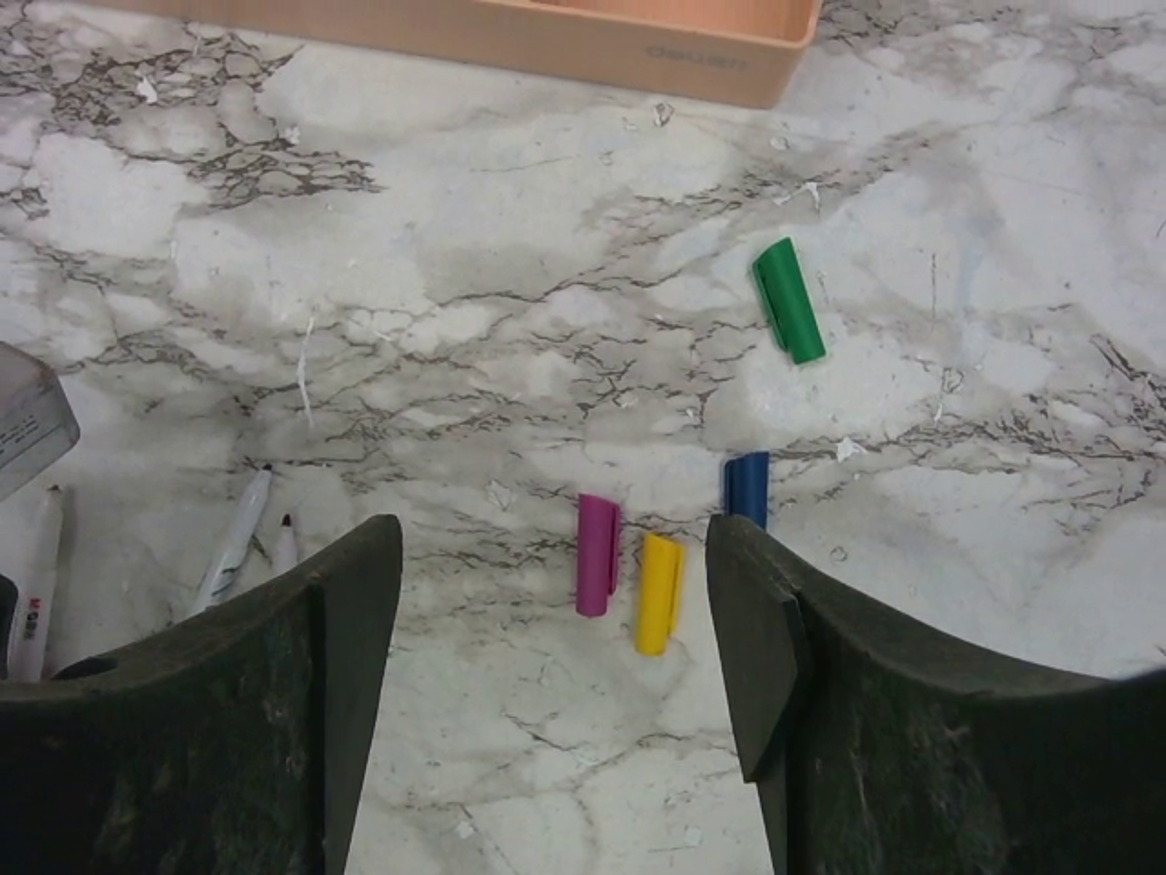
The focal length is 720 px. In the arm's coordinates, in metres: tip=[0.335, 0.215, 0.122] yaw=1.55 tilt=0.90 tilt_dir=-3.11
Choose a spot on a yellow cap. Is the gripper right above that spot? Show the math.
Yellow cap: pixel (662, 575)
Where the gripper would land: (578, 499)
Error right in the image ≈ 0.029 m
Error up in the image ≈ -0.025 m
Image right, in the arm's axes = (cos(yaw), sin(yaw)) = (cos(1.55), sin(1.55)) = (0.021, 1.000)
Image up, in the arm's axes = (-sin(yaw), cos(yaw)) = (-1.000, 0.021)
Move = error right * image right + error up * image up = 0.029 * (0.021, 1.000) + (-0.025) * (-1.000, 0.021) = (0.026, 0.028) m
New position = tip + move = (0.335, 0.215) + (0.026, 0.028) = (0.361, 0.243) m
Distance to move = sqrt(0.026^2 + 0.028^2) = 0.038 m
Lined up (within 0.02 m)? 0.038 >= 0.02, so no
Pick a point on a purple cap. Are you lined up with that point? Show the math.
Purple cap: pixel (596, 511)
Where the gripper would land: (578, 499)
Error right in the image ≈ 0.007 m
Error up in the image ≈ -0.004 m
Image right, in the arm's axes = (cos(yaw), sin(yaw)) = (cos(1.55), sin(1.55)) = (0.021, 1.000)
Image up, in the arm's axes = (-sin(yaw), cos(yaw)) = (-1.000, 0.021)
Move = error right * image right + error up * image up = 0.007 * (0.021, 1.000) + (-0.004) * (-1.000, 0.021) = (0.004, 0.007) m
New position = tip + move = (0.335, 0.215) + (0.004, 0.007) = (0.339, 0.222) m
Distance to move = sqrt(0.004^2 + 0.007^2) = 0.008 m
Lined up (within 0.02 m)? 0.008 < 0.02, so yes
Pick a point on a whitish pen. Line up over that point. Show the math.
Whitish pen: pixel (232, 551)
Where the gripper would land: (578, 499)
Error right in the image ≈ -0.123 m
Error up in the image ≈ -0.019 m
Image right, in the arm's axes = (cos(yaw), sin(yaw)) = (cos(1.55), sin(1.55)) = (0.021, 1.000)
Image up, in the arm's axes = (-sin(yaw), cos(yaw)) = (-1.000, 0.021)
Move = error right * image right + error up * image up = -0.123 * (0.021, 1.000) + (-0.019) * (-1.000, 0.021) = (0.016, -0.123) m
New position = tip + move = (0.335, 0.215) + (0.016, -0.123) = (0.351, 0.092) m
Distance to move = sqrt(0.016^2 + (-0.123)^2) = 0.124 m
Already lined up (within 0.02 m)? 0.124 >= 0.02, so no
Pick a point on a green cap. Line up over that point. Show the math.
Green cap: pixel (778, 274)
Where the gripper would land: (578, 499)
Error right in the image ≈ 0.068 m
Error up in the image ≈ 0.075 m
Image right, in the arm's axes = (cos(yaw), sin(yaw)) = (cos(1.55), sin(1.55)) = (0.021, 1.000)
Image up, in the arm's axes = (-sin(yaw), cos(yaw)) = (-1.000, 0.021)
Move = error right * image right + error up * image up = 0.068 * (0.021, 1.000) + 0.075 * (-1.000, 0.021) = (-0.074, 0.070) m
New position = tip + move = (0.335, 0.215) + (-0.074, 0.070) = (0.261, 0.285) m
Distance to move = sqrt((-0.074)^2 + 0.070^2) = 0.102 m
Already lined up (within 0.02 m)? 0.102 >= 0.02, so no
